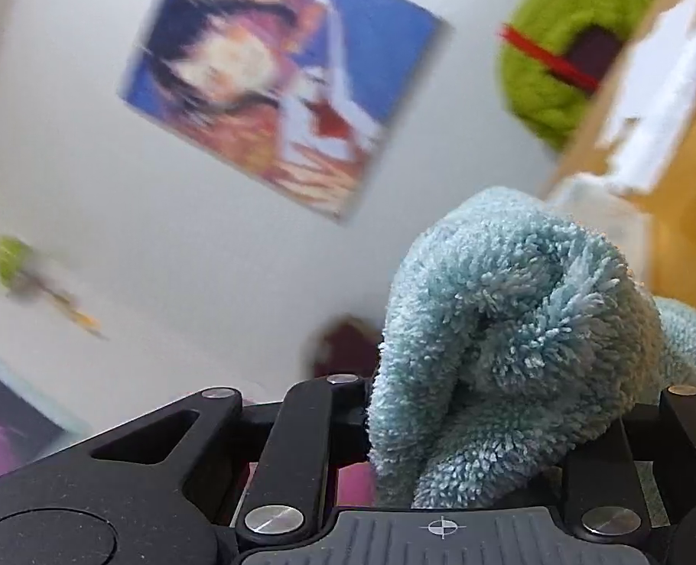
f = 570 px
Operator: Of the spot at column 645, row 146 and the spot at column 389, row 68, which is a longer way from the camera?
Robot: The spot at column 389, row 68.
Operator: How far from the camera would you say the spot at column 589, row 501 is? Report lengths in cm. No need to be exact.
Robot: 6 cm.
Operator: What's the depth to the spot at column 440, row 72? Report lengths in cm. No need to be exact.
Robot: 172 cm.
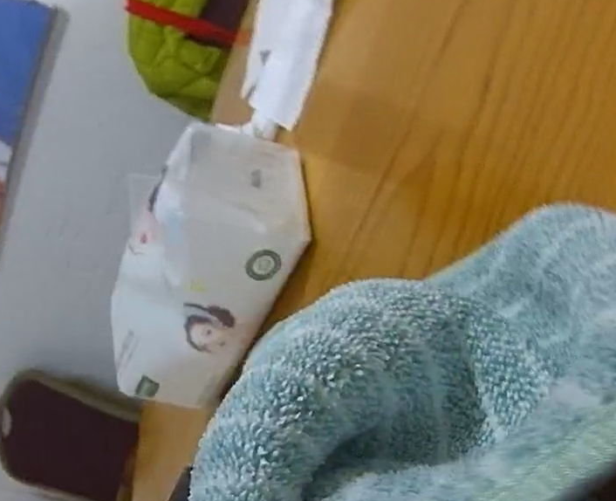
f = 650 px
Operator: Of the spot at column 203, row 329 and the spot at column 12, row 254, which is a longer way from the camera?
Robot: The spot at column 12, row 254.
Operator: How far from the camera would you say the spot at column 194, row 420 is? Report lengths in cm. No need to be exact.
Robot: 50 cm.
Operator: What's the depth to the spot at column 94, row 252? Report lengths in cm. No need to be exact.
Robot: 182 cm.
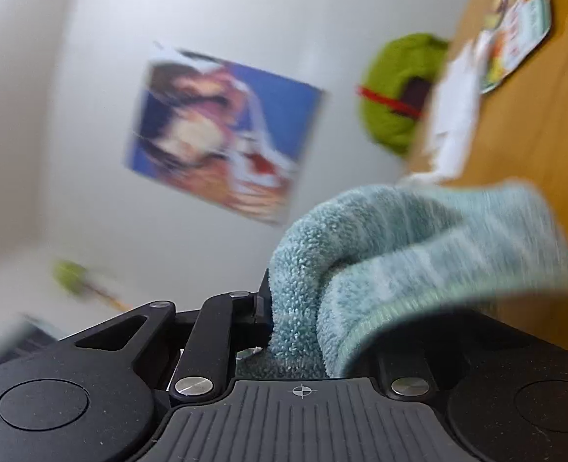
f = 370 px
Operator: Of the spot at column 144, row 316 and the spot at column 96, row 248, which is a longer way from the camera?
Robot: The spot at column 96, row 248.
Operator: How far from the camera would you say the spot at column 74, row 129 is? Report lengths in cm. No need to be exact.
Robot: 208 cm.
Operator: What's the depth to the spot at column 313, row 46? Report lengths in cm. No need to be exact.
Robot: 168 cm.
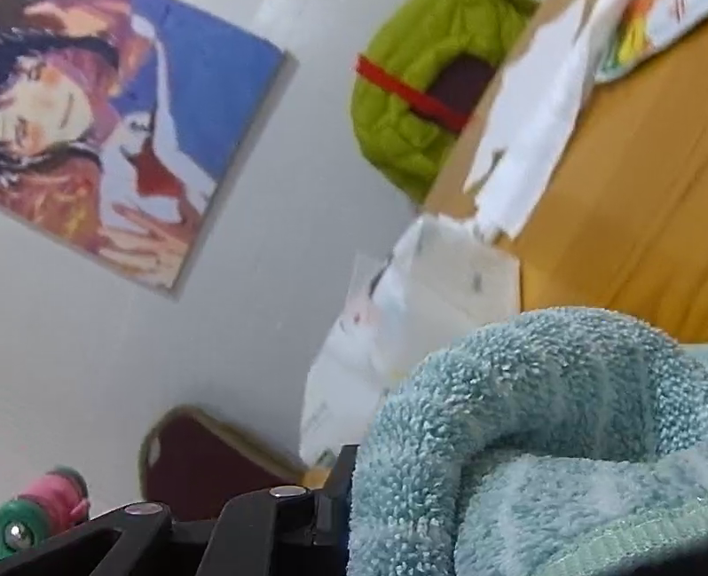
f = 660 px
Operator: Of the spot at column 549, row 442 and the spot at column 124, row 297, which is a longer way from the camera?
Robot: The spot at column 124, row 297.
Operator: How far from the camera would you say the spot at column 7, row 147 is? Report lengths in cm. No need to be exact.
Robot: 176 cm.
Operator: What's the depth to the spot at column 93, row 223? Report lengths in cm. No need to be exact.
Robot: 183 cm.
